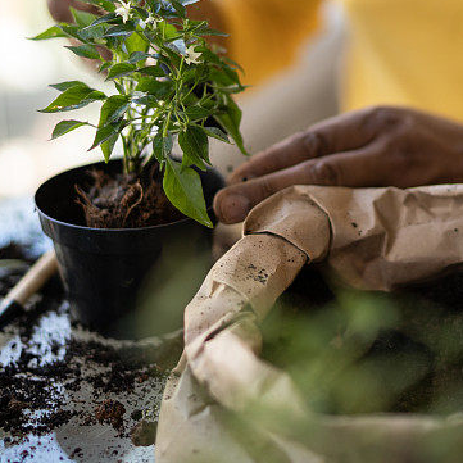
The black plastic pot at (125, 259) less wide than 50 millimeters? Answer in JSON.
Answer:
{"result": false}
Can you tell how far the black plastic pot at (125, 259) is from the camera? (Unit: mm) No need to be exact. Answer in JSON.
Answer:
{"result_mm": 553}
